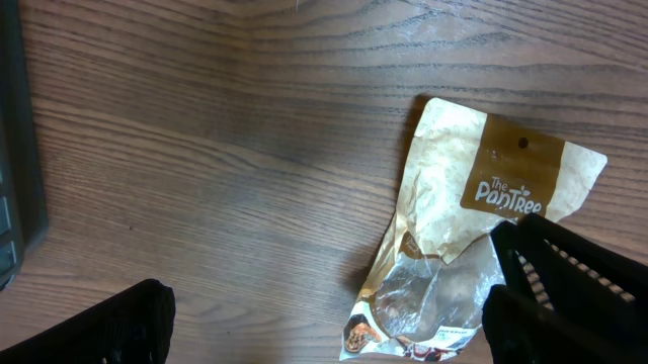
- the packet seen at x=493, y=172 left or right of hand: right
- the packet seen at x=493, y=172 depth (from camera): 23.6cm
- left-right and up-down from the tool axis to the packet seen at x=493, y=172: right by 12.1cm, then down by 2.5cm
